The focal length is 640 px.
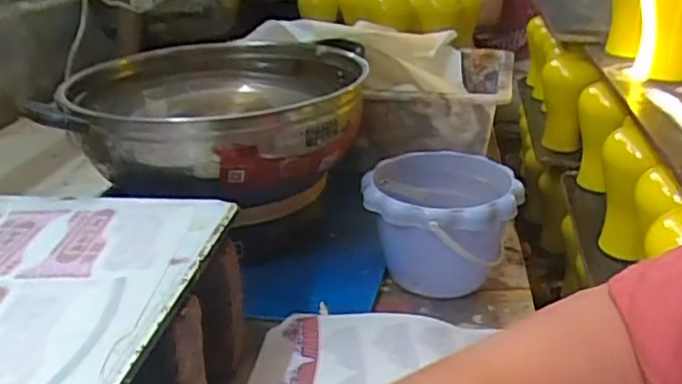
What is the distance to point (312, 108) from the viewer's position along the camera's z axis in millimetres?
612

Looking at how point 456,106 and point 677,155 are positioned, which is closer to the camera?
point 677,155

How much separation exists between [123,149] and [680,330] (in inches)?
18.76

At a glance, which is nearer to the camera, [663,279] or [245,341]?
[663,279]

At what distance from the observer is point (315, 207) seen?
0.73 meters

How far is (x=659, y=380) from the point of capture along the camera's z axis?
1.002ft

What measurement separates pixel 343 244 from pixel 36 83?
792mm

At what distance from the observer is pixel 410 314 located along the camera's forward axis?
62.0 centimetres

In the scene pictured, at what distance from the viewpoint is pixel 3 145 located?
3.840 feet

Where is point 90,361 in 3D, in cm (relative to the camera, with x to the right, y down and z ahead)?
(-14.7, 10.0, 37.4)

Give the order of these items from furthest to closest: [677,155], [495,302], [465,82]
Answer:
[465,82] > [495,302] > [677,155]

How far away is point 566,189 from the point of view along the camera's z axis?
1.16m

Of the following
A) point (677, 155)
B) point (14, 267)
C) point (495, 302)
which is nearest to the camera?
point (14, 267)

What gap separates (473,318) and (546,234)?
84.2 cm

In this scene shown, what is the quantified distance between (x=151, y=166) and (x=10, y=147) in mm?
719

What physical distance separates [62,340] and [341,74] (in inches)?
20.78

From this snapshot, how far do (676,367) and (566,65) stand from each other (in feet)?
3.42

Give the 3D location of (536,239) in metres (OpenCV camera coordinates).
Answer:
(0.444, 0.108, 1.447)

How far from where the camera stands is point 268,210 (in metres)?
0.68

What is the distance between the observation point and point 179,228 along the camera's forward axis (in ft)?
1.68

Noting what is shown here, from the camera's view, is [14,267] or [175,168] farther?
[175,168]

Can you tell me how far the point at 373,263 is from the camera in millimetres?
722

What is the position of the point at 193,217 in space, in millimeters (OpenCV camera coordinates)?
(-124, 21, 535)
